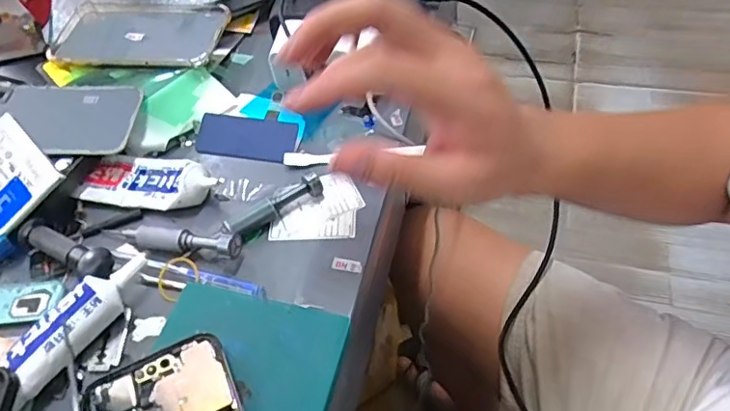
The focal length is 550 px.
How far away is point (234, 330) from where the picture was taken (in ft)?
1.051

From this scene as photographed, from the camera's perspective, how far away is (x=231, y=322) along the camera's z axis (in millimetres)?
324

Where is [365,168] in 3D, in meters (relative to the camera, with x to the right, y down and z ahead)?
(0.000, -0.018, 0.274)

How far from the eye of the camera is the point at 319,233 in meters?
0.381

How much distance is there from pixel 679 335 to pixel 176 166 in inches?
19.27

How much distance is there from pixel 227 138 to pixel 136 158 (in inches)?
2.76

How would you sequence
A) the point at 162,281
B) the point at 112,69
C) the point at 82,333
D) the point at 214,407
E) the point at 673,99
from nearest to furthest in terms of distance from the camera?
the point at 214,407 < the point at 82,333 < the point at 162,281 < the point at 112,69 < the point at 673,99

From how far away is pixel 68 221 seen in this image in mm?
395

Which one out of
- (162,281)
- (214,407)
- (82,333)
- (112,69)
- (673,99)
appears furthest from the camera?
(673,99)

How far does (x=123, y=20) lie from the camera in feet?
1.710

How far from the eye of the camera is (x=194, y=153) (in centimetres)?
43.4

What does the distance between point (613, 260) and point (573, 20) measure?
2.873 feet

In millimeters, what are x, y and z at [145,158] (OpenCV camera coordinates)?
(-169, -36, 421)

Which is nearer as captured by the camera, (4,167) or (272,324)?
(272,324)

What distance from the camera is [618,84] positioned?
1.495 metres

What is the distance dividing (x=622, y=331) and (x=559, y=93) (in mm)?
1093

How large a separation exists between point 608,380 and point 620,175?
0.765 feet

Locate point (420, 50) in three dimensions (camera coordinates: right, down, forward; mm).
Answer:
(28, -78, 276)

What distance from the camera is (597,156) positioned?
35.8cm

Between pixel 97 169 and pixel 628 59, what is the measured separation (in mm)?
1529

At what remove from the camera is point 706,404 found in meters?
0.455

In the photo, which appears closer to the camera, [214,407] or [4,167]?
[214,407]
